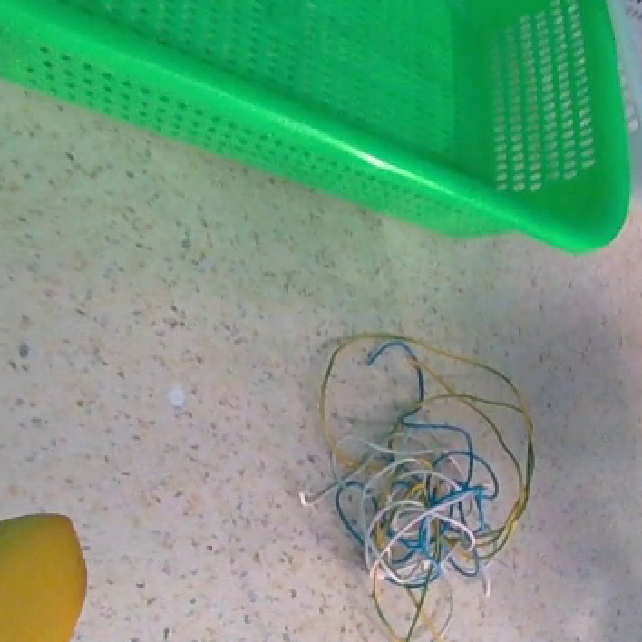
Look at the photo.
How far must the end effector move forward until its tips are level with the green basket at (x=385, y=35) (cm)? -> About 40.6 cm.
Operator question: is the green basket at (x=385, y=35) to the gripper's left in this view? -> Yep.
